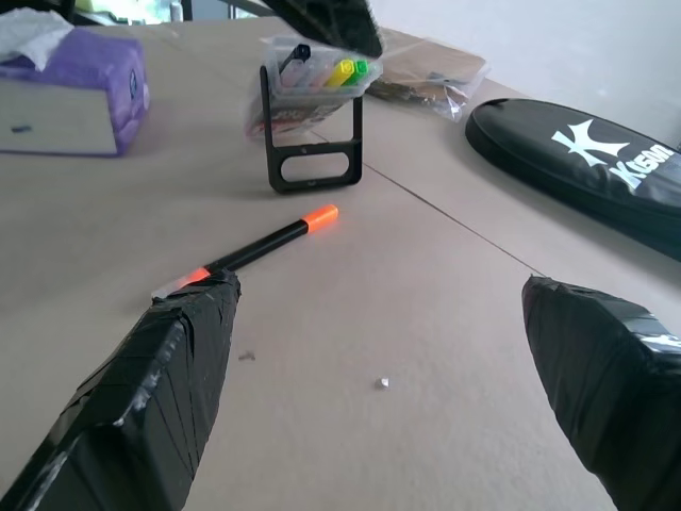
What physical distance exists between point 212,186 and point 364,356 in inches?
6.91

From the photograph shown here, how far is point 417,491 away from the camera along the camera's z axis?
0.584 ft

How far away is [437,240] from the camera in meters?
0.309

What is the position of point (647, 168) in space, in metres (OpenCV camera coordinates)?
(0.280, -0.077, 0.369)

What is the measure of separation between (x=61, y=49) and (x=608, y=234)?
45.9 centimetres

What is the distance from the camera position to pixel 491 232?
1.067 feet

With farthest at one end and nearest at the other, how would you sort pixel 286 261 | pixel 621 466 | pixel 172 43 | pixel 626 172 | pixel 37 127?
pixel 172 43 → pixel 626 172 → pixel 37 127 → pixel 286 261 → pixel 621 466

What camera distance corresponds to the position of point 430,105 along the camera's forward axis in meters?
0.475

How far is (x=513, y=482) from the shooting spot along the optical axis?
0.609ft

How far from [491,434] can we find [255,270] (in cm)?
15.7

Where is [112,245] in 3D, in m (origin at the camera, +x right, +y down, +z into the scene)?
(-0.137, -0.006, 0.257)

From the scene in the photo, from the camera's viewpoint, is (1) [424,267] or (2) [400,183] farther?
(2) [400,183]

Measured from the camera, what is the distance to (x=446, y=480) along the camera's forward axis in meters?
0.183

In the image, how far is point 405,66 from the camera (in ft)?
1.608

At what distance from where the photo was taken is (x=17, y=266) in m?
0.234

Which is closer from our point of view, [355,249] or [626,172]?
[355,249]

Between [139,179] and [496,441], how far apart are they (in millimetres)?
287

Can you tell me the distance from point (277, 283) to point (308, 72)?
14.1 cm

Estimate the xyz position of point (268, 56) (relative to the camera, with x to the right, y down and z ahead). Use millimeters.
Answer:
(-44, -133, 281)

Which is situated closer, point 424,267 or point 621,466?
point 621,466

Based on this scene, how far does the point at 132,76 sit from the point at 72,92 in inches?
2.71

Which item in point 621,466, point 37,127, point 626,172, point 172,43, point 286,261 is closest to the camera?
point 621,466

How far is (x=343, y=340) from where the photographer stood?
231mm
